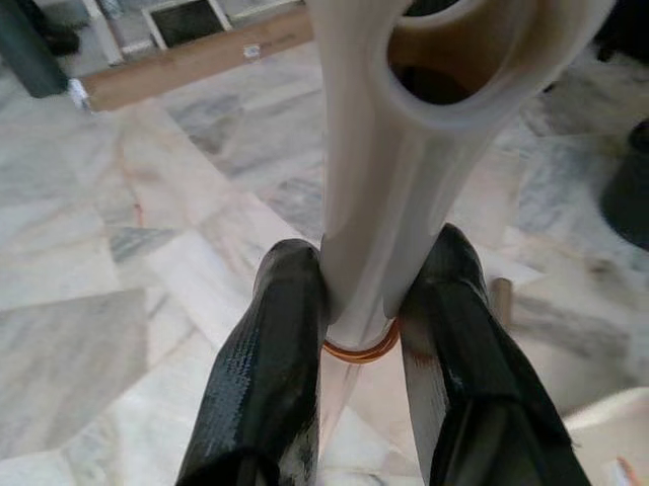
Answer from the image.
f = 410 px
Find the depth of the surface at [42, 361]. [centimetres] 81.7 centimetres
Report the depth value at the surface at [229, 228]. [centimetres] 94.3 centimetres
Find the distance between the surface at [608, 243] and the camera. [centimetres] 88.5 centimetres
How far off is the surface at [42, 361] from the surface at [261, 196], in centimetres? 56.6 centimetres
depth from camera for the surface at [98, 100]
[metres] 1.167 metres
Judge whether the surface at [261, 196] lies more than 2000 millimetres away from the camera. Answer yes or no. no
